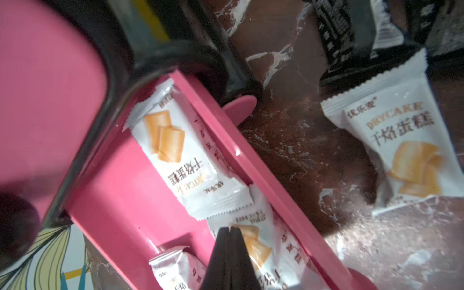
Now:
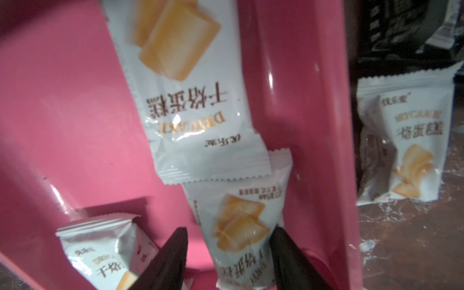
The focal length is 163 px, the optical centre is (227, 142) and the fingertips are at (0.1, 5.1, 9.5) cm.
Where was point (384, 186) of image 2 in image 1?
[389, 190]
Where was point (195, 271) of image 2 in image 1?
out of view
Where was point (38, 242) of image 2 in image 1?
[141, 270]
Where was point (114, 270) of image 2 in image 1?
[183, 288]
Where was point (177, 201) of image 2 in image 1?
[208, 232]
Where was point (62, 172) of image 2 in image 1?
[146, 223]
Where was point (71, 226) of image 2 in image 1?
[155, 257]
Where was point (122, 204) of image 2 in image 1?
[178, 239]
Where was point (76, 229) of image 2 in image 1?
[158, 259]
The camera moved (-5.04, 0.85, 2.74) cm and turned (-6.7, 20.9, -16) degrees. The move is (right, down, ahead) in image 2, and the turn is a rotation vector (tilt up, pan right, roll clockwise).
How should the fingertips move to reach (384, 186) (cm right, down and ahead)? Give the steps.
In image 1: (389, 190)
Lens distortion: small
Without the rotation = (389, 190) rotated by (6.7, -20.9, 16) degrees = (285, 187)
Disparity in x = 285 − 384 = -99 px
Pixels from centre = 285 − 227 = 58 px
Depth = (focal length × move right − pixels from centre × move ahead) ÷ disparity = (163 × (-5.04) − 58 × 2.74) ÷ (-99) = (-821.52 − 158.92) ÷ (-99) = -980.44 ÷ (-99) = 9.9 cm
Right of the camera ≈ 9.5 cm
Down from the camera ≈ 2.5 cm
From the fingertips = (right, down, depth) − fingertips = (9.5, 2.5, 9.9) − (0.1, 5.1, 9.5) = (9.4, -2.6, 0.4) cm
Would the fingertips close on that exact spot? no
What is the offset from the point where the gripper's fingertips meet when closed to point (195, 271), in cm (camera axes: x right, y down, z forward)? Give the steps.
In image 1: out of view, so can't triangulate
Depth by eye ≈ 12.3 cm
Right of the camera ≈ -2.5 cm
Down from the camera ≈ 9.1 cm
From the fingertips = (right, down, depth) − fingertips = (-2.5, 9.1, 12.3) − (0.1, 5.1, 9.5) = (-2.6, 4.0, 2.8) cm
Would the fingertips close on that exact spot? no
